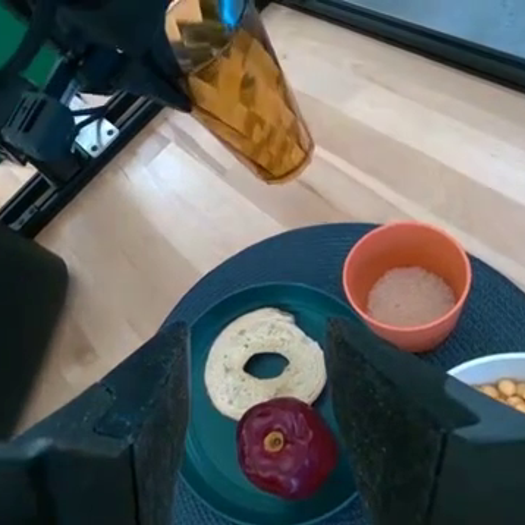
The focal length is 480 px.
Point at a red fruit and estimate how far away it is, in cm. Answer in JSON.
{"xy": [286, 440], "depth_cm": 32.0}
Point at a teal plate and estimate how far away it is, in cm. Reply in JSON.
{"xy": [211, 474], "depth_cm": 39.7}
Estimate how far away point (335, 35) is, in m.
0.581
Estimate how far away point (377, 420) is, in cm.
8.0
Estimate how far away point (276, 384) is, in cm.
40.3
